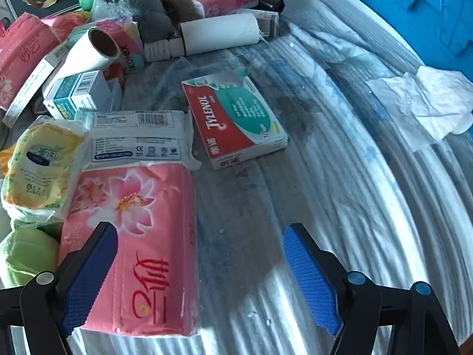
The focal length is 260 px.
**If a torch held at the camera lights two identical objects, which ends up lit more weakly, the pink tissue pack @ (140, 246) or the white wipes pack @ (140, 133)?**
the white wipes pack

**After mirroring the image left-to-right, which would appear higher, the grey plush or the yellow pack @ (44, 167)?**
the grey plush

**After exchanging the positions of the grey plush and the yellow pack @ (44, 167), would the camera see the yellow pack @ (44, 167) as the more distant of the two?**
yes

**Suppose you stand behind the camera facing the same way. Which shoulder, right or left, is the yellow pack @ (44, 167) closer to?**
left

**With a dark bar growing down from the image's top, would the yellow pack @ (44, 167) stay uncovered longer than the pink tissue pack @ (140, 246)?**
no

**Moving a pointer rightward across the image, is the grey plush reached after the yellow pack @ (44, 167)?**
yes

